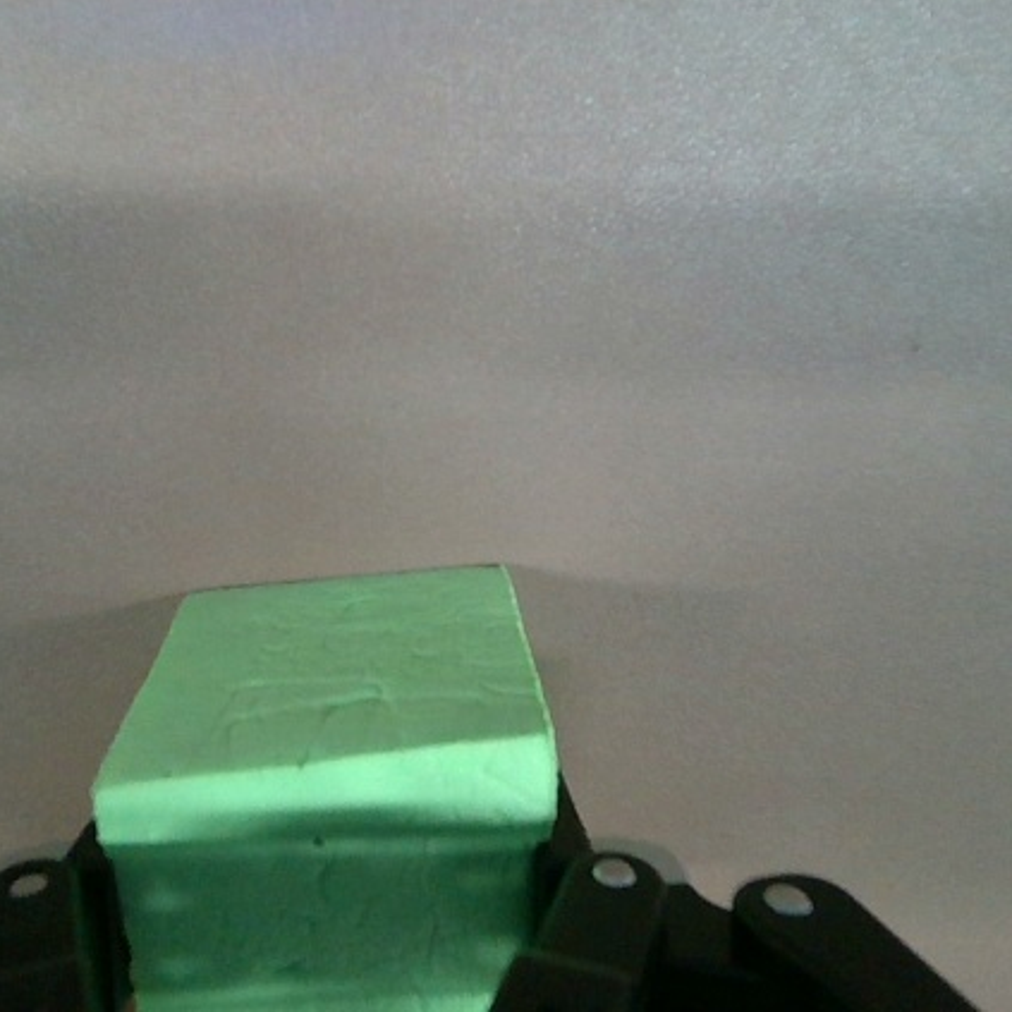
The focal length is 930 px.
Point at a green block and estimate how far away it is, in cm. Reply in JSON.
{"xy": [324, 790], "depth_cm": 11.6}
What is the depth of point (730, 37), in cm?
14.9
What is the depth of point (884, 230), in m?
0.16
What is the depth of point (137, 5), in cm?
14.4
